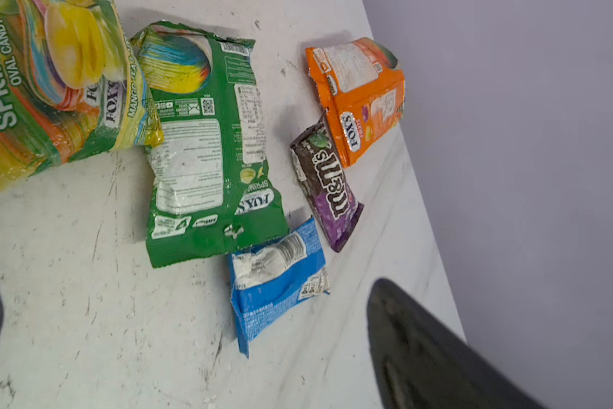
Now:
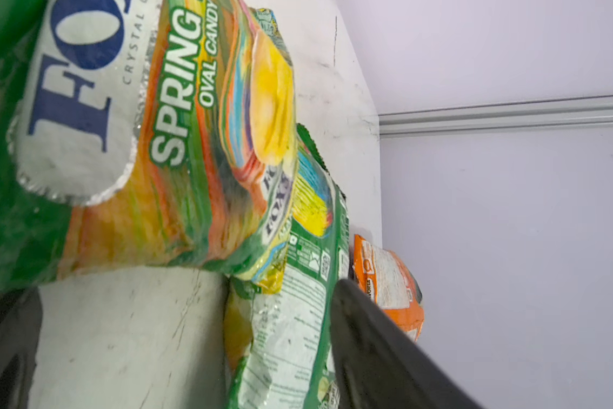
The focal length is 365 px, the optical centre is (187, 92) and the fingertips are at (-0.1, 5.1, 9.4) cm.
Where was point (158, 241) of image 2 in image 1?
[17, 165]
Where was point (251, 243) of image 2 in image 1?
[97, 133]
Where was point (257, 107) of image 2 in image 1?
[60, 60]
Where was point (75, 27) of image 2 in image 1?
out of view
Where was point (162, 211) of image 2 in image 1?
[12, 151]
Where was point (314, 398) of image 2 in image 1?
[238, 184]
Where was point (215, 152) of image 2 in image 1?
[36, 104]
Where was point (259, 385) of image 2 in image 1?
[169, 195]
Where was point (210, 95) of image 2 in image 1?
[17, 77]
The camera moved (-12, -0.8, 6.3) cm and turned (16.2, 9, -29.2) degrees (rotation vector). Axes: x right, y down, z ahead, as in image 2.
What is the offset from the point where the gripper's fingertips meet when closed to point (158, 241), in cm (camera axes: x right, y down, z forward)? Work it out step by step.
In image 1: (17, 165)
Lens distortion: small
Without the rotation = (17, 165) rotated by (-16.2, -9, 29.2) degrees = (-117, 161)
Disparity in x = -117 - 158 = -275 px
Pixels from centre = -117 - 187 = -304 px
Depth = (focal length * move right - pixels from centre * move ahead) / disparity = (365 * (-12) - (-304) * 6.3) / (-275) = (-4380 - (-1915.2)) / (-275) = -2464.8 / (-275) = 9.0 cm
Right of the camera ≈ -0.7 cm
Down from the camera ≈ 3.4 cm
From the fingertips = (right, down, depth) - fingertips = (-0.7, 3.4, 9.0) - (-0.1, 5.1, 9.4) = (-0.6, -1.7, -0.4) cm
Between the fingers? maybe
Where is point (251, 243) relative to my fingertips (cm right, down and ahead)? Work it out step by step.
In image 1: (97, 133)
Lens distortion: small
Without the rotation = (97, 133) rotated by (-16.2, -9, 29.2) degrees = (-9, 172)
Disparity in x = -9 - 251 = -260 px
Pixels from centre = -9 - 187 = -196 px
Depth = (focal length * move right - pixels from centre * move ahead) / disparity = (365 * (-12) - (-196) * 6.3) / (-260) = (-4380 - (-1234.8)) / (-260) = -3145.2 / (-260) = 12.1 cm
Right of the camera ≈ 2.1 cm
Down from the camera ≈ 4.7 cm
From the fingertips = (right, down, depth) - fingertips = (2.1, 4.7, 12.1) - (-0.1, 5.1, 9.4) = (2.2, -0.4, 2.7) cm
Between the fingers? no
